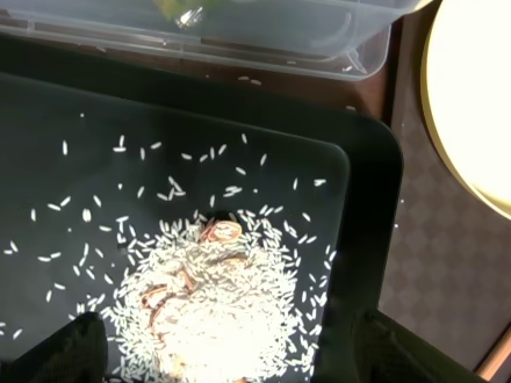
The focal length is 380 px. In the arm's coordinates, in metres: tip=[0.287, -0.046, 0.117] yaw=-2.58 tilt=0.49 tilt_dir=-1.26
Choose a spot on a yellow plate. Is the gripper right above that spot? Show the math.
Yellow plate: pixel (508, 73)
Going straight down, the gripper lands at: (195, 260)
Error right in the image ≈ 0.198 m
Error up in the image ≈ 0.118 m
Image right, in the arm's axes = (cos(yaw), sin(yaw)) = (cos(-2.58), sin(-2.58)) = (-0.846, -0.533)
Image up, in the arm's axes = (-sin(yaw), cos(yaw)) = (0.533, -0.846)
Move = error right · image right + error up · image up = 0.198 · (-0.846, -0.533) + 0.118 · (0.533, -0.846) = (-0.105, -0.205) m
Target = tip + move = (0.287, -0.046) + (-0.105, -0.205) = (0.182, -0.251) m
Length of the move = √((-0.105)² + (-0.205)²) = 0.230 m
Lined up (within 0.02 m)? 0.230 ≥ 0.02, so no
